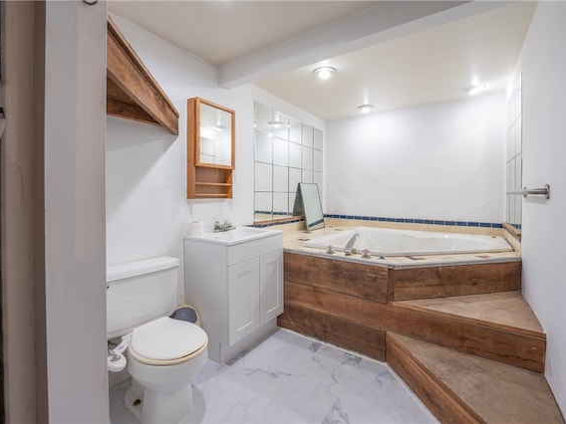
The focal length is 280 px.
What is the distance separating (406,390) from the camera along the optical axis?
173 centimetres

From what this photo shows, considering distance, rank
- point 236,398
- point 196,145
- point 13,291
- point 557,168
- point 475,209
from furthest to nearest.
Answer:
1. point 475,209
2. point 196,145
3. point 236,398
4. point 557,168
5. point 13,291

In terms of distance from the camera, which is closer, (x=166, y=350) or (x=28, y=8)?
(x=28, y=8)

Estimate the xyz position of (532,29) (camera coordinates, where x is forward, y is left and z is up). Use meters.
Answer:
(1.74, -1.54, 1.12)

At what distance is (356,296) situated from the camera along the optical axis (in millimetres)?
2105

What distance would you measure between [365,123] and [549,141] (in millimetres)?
2460

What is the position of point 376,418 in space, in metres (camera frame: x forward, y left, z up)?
(1.51, -0.50, -1.10)

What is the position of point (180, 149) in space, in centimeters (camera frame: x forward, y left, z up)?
(212, 76, 47)

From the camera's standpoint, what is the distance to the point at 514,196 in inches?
93.2

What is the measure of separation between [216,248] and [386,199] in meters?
2.47

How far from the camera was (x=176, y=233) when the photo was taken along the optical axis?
2098 mm

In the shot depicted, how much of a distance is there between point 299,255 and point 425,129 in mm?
2237

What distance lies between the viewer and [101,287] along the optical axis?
0.56 m

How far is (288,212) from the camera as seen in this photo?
3.37m

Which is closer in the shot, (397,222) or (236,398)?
(236,398)

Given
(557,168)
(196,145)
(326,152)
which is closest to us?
(557,168)

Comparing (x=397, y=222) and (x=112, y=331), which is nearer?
(x=112, y=331)

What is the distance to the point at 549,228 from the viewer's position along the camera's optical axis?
55.2 inches

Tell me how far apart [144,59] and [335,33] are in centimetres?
125

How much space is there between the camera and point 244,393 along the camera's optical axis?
5.54ft

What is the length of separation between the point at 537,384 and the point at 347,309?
1.08 meters

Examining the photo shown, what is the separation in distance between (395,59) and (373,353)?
2.24 meters

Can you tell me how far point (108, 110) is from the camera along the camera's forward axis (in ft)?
5.23
